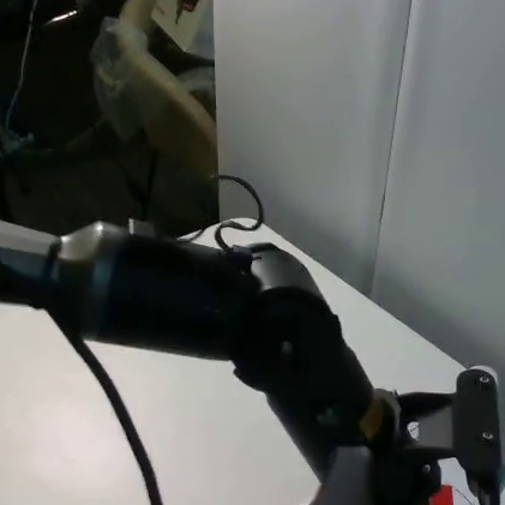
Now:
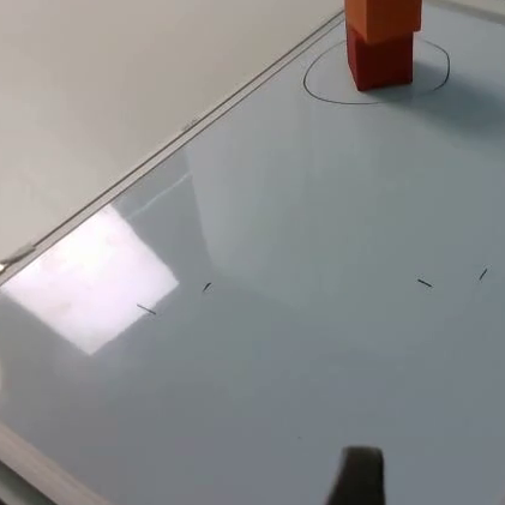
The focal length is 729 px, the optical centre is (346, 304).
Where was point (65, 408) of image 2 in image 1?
out of view
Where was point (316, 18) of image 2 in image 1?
hidden
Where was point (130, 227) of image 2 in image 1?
out of view
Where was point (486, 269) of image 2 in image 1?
out of view
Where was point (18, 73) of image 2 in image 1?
[102, 440]
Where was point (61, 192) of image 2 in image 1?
out of view
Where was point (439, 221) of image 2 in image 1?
out of view
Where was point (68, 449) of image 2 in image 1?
out of view
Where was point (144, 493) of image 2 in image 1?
out of view
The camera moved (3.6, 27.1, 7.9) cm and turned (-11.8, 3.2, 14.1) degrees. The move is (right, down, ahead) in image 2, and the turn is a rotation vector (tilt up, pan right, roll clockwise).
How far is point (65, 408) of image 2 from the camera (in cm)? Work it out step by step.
Same point in image 1: out of view, so can't triangulate
Depth ≈ 44.7 cm
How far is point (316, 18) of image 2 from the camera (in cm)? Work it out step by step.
Same point in image 1: hidden, so can't triangulate
Depth ≈ 75.6 cm
